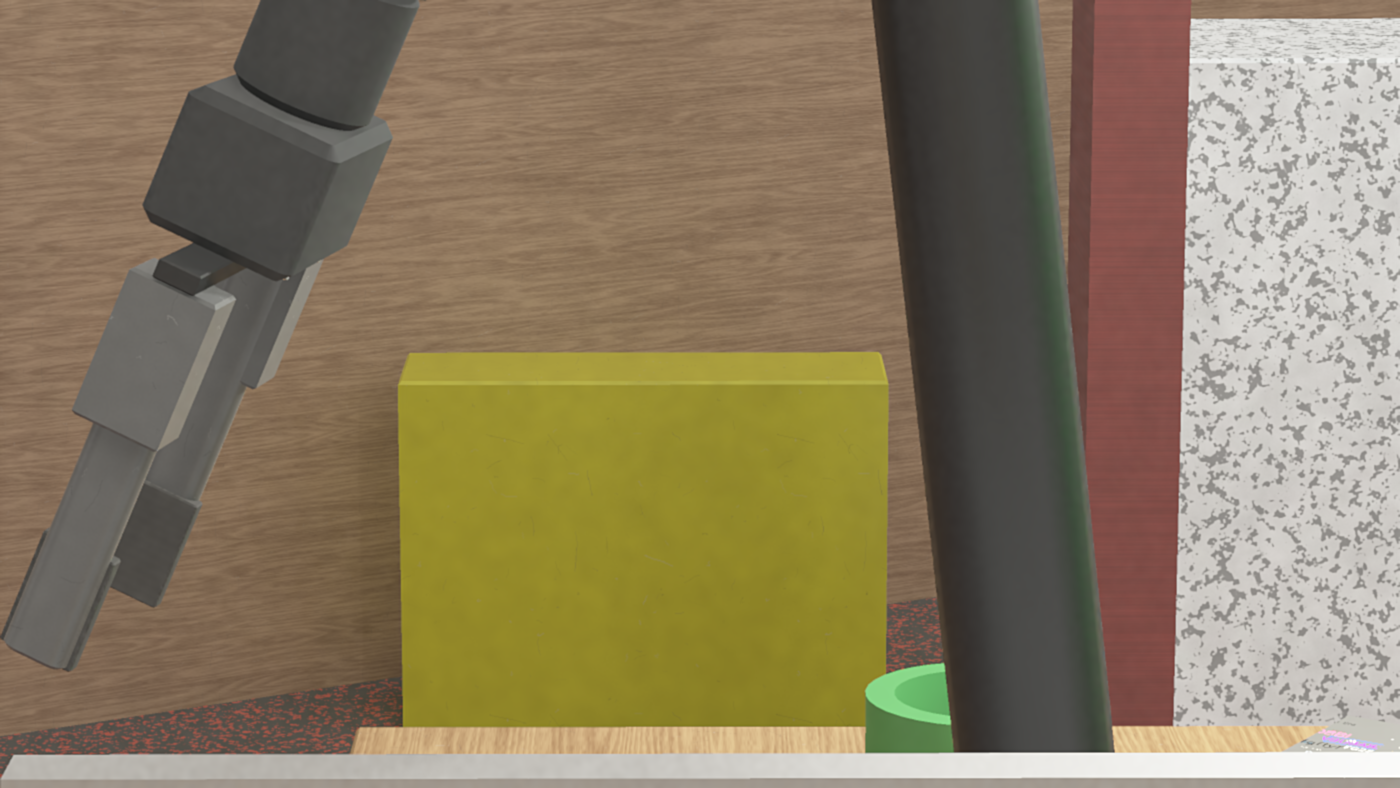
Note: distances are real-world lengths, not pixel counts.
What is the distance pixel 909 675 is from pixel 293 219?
74.8 cm

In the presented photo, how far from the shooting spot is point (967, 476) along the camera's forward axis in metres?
1.115

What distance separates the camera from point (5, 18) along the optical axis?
4.836 metres

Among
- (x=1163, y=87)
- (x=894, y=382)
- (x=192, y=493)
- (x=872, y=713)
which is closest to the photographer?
(x=192, y=493)

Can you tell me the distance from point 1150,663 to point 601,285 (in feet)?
7.321

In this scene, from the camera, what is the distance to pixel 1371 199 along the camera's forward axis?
12.940 feet

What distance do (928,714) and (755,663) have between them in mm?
3255

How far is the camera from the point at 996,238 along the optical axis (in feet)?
3.606

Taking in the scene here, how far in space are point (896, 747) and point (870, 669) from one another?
3.256 meters

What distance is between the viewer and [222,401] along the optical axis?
119.9 cm

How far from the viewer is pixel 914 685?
5.928 ft

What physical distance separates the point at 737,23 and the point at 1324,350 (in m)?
1.535

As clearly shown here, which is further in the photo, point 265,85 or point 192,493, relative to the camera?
point 192,493

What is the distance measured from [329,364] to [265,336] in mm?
3949

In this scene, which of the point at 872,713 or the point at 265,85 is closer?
the point at 265,85

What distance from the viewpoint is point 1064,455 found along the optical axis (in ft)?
3.668

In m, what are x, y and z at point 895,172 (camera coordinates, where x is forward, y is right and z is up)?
(1.112, 0.053, 0.060)

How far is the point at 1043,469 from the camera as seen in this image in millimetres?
1114

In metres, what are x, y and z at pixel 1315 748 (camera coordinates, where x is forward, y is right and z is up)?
(1.803, 0.272, -0.157)

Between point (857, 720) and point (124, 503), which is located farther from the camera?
point (857, 720)

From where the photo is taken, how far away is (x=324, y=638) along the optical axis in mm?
5195

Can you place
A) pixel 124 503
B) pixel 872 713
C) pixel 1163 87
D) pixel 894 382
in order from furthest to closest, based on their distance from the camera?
pixel 894 382 > pixel 1163 87 > pixel 872 713 > pixel 124 503

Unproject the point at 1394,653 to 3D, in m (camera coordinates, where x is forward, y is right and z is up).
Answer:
(4.038, 0.689, -0.257)
